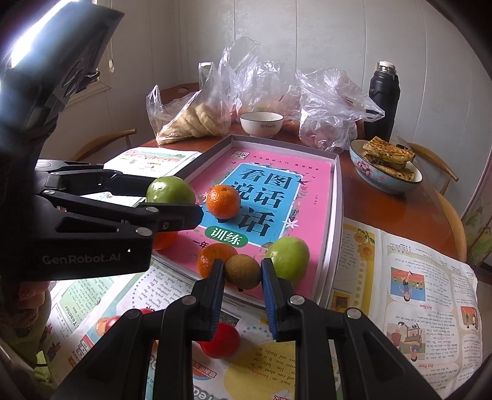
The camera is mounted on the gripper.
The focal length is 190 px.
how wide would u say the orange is 1.7 inches
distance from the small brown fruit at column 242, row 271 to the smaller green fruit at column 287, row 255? 1.9 inches
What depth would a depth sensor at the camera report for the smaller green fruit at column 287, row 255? 5.7 inches
